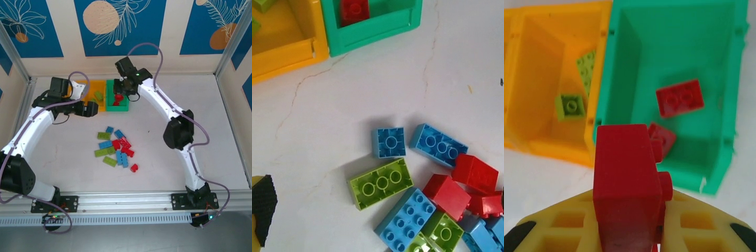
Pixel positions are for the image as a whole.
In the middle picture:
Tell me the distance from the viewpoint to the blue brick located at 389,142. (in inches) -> 11.5 inches
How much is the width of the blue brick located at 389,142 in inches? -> 1.4 inches
